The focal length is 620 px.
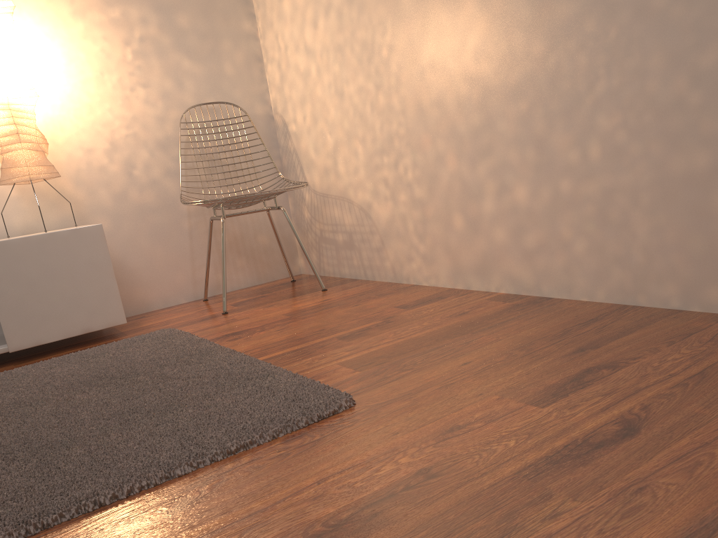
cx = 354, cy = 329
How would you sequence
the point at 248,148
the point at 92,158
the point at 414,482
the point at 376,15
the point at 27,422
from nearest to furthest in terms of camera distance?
the point at 414,482 → the point at 27,422 → the point at 376,15 → the point at 92,158 → the point at 248,148

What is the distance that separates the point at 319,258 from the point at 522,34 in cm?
157

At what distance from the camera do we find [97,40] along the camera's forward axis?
105 inches

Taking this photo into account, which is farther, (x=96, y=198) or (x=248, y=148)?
(x=248, y=148)

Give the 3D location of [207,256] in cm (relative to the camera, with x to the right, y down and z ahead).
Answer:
(-68, -34, 289)

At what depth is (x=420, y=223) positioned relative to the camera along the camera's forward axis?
241 centimetres

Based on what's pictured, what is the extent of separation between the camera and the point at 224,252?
258 centimetres

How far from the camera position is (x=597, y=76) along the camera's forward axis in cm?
165

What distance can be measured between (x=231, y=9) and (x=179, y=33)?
296 mm

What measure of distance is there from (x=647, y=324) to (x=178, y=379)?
4.01ft

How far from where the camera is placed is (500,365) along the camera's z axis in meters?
1.43

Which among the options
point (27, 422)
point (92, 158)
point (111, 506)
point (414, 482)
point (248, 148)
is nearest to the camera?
point (414, 482)

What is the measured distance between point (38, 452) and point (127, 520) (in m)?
0.43

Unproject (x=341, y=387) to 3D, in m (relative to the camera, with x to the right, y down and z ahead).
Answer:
(-0.03, 0.14, 1.46)

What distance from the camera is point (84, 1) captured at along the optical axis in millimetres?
2613

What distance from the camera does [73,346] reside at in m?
2.41

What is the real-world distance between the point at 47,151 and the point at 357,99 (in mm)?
1258

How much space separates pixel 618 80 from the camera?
5.26 ft

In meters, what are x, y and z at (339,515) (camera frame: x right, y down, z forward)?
(-0.02, 0.27, 0.91)

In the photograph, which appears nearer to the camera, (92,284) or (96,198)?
(92,284)

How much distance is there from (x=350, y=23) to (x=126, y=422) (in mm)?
1830

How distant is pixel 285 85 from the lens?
297 centimetres

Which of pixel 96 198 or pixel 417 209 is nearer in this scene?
pixel 417 209
